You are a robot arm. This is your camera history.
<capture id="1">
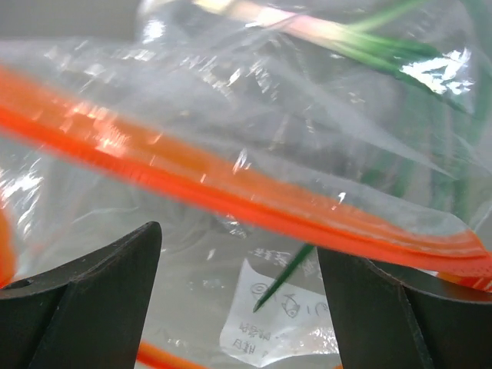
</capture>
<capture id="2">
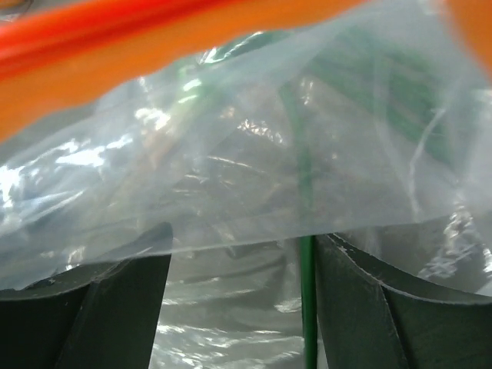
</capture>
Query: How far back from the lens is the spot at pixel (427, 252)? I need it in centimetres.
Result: Approximately 12.6 cm.
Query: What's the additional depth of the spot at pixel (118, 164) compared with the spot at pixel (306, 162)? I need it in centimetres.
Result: It's 4.7 cm farther away.
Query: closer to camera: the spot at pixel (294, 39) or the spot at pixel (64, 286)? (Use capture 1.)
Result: the spot at pixel (64, 286)
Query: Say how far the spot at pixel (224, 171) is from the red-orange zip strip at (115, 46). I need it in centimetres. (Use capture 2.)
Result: Just about 15.1 cm.
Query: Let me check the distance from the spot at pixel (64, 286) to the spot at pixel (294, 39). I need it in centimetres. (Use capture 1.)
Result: Approximately 20.3 cm.
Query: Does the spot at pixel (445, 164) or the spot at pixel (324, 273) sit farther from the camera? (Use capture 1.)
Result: It's the spot at pixel (445, 164).
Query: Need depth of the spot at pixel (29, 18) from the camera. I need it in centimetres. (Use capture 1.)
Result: 22.2 cm, roughly.
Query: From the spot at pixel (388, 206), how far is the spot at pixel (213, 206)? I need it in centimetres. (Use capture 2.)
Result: Estimated: 8.8 cm.
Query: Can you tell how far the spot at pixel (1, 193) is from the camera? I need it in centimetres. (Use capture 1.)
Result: The depth is 22.2 cm.
